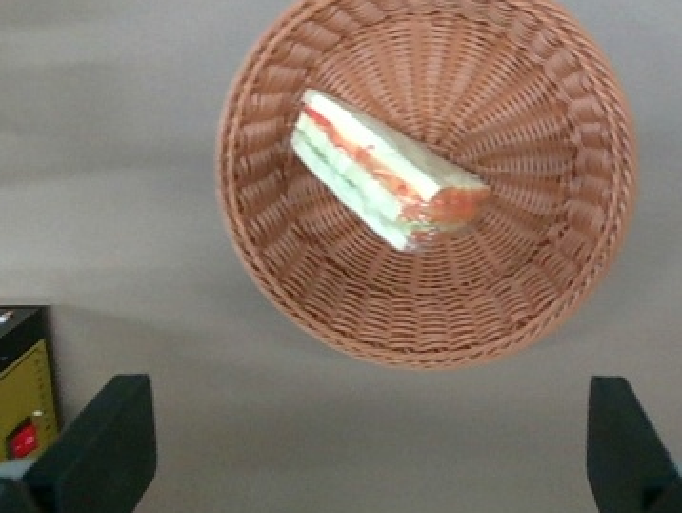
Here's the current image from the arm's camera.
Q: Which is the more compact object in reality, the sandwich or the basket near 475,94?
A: The sandwich.
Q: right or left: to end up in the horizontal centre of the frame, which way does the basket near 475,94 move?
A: Left.
